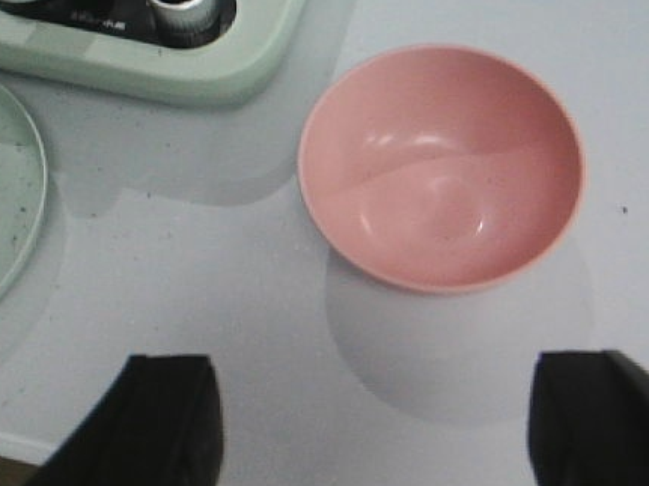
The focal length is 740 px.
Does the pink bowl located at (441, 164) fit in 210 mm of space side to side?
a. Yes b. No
a
